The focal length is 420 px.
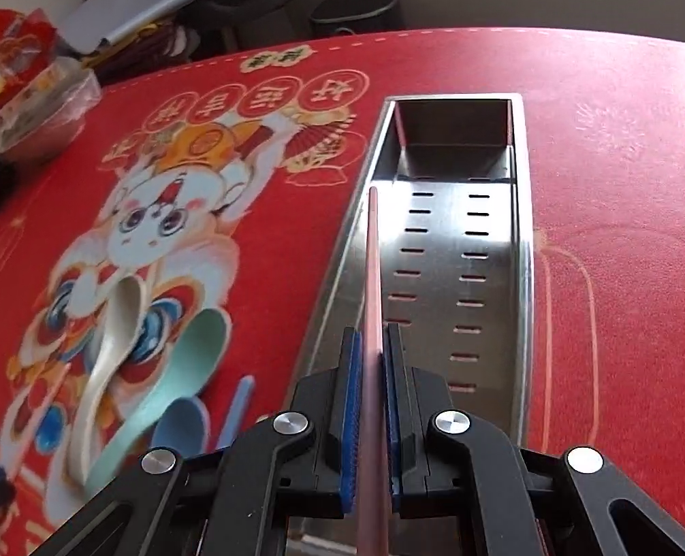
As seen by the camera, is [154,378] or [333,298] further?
[154,378]

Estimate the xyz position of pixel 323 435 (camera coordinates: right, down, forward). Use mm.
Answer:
(-4, 31, 78)

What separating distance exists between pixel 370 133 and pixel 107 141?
367 mm

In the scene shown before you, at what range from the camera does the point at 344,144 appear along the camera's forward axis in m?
0.326

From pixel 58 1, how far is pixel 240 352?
1094mm

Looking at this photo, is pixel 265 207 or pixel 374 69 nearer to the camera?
pixel 265 207

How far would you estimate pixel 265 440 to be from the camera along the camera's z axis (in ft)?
0.239

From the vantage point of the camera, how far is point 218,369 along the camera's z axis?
0.232 meters

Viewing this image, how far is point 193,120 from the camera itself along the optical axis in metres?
0.426

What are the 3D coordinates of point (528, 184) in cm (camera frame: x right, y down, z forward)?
(9.8, -4.8, 20.2)

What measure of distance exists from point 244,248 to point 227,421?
0.405 feet

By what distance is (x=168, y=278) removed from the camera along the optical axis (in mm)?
286

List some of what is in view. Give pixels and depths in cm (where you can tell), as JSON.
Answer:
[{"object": "steel tray", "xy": [522, 226], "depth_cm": 18.8}, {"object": "pink chopstick", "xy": [372, 307]}]

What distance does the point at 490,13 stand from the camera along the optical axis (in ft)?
3.109

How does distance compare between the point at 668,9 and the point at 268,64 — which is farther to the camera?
the point at 668,9

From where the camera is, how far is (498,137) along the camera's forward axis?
277mm

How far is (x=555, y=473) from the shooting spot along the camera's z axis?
2.57 inches

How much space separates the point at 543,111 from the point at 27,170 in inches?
27.65
